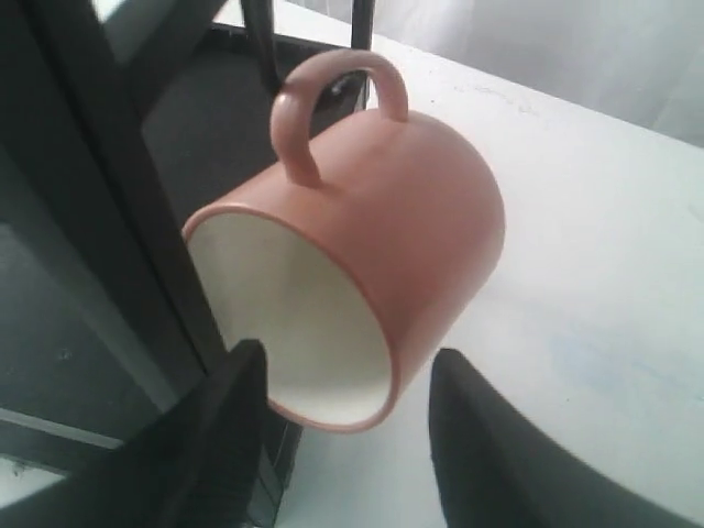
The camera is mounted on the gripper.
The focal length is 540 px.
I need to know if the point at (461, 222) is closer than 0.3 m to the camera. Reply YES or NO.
YES
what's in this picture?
a pink mug with a pale inside lies on its side on a white surface, next to a dark rack-like frame, with two black gripper fingers in front.
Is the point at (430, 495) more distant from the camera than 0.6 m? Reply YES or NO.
NO
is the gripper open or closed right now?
it's open.
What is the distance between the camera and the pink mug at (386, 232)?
0.157 m
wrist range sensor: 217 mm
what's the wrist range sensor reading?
it's reading 217 mm.
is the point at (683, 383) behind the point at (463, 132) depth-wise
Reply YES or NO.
NO
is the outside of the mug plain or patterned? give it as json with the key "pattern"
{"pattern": "plain"}
